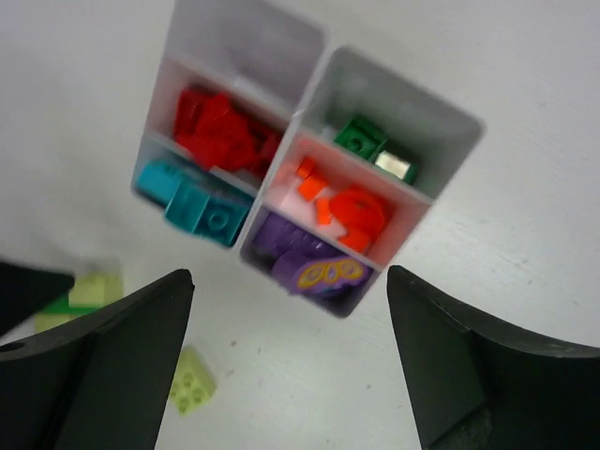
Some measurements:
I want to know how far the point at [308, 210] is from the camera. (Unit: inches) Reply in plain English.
Measured from the camera, the point at [308, 210] is 12.9 in away.
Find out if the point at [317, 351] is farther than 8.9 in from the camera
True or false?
True
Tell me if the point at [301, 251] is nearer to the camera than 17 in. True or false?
True
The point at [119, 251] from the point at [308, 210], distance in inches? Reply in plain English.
The estimated distance from the point at [308, 210] to the point at [119, 251] is 7.2 in.
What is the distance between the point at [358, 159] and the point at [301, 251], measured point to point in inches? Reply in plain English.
The point at [301, 251] lies at a distance from the point at [358, 159] of about 3.3 in.
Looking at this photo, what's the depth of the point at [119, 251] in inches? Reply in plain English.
Seen from the camera, the point at [119, 251] lies at a depth of 13.6 in.
